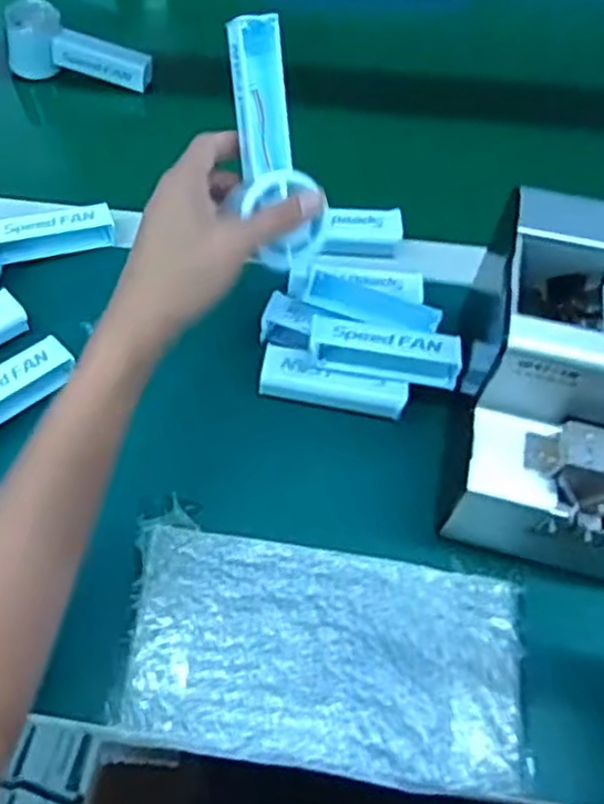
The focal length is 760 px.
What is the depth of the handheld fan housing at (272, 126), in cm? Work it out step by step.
Edge pixels: (233, 19), (298, 267)
Real span ≈ 16.0 cm
Apparent span = √((298 − 233)² + (267 − 19)²) = 256 px
Depth = focal length × real span / apparent span = 760 × 16.0 / 256 = 47.5 cm
